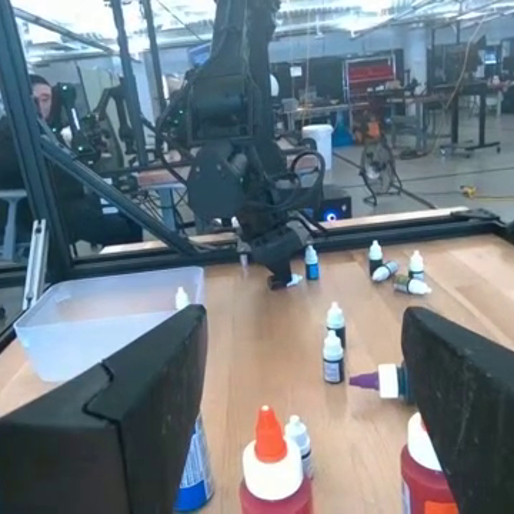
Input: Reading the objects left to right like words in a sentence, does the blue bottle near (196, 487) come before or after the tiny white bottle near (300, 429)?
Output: before
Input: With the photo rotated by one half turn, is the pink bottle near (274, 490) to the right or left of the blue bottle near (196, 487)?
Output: left
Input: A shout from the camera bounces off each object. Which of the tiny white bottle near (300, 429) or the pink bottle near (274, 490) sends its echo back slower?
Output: the tiny white bottle
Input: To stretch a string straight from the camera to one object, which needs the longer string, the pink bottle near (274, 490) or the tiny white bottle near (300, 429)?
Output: the tiny white bottle
